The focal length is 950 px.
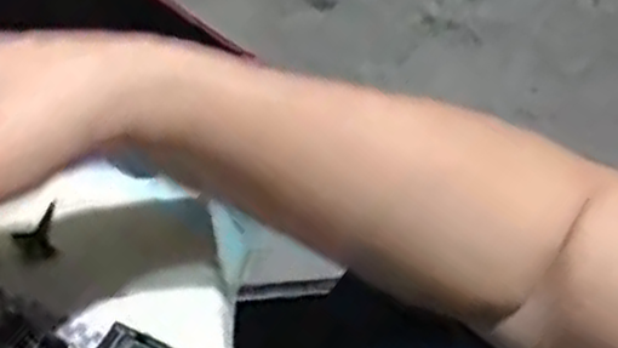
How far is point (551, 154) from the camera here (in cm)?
37.2

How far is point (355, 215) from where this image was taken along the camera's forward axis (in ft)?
1.089

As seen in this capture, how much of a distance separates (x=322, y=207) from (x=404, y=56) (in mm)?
1452

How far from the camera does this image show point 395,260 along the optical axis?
0.349 meters

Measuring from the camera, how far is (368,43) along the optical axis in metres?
1.730

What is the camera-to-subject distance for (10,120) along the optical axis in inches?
10.06

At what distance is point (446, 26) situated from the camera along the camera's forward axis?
66.77 inches

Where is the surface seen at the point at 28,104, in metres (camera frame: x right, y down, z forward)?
(-0.077, -0.019, 0.260)

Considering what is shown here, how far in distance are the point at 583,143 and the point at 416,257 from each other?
121.3cm

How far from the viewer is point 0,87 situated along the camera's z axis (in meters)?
0.258

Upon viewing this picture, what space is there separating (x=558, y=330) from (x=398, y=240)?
6.9 centimetres

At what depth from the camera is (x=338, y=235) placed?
0.338 m

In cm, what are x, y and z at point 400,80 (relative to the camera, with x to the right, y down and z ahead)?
(17.1, -17.5, 178.9)

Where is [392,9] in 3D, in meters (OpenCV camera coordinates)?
(0.145, -0.289, 1.675)

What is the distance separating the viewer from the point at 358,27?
5.614 feet

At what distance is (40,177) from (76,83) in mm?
30

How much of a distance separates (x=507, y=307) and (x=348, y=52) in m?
1.413
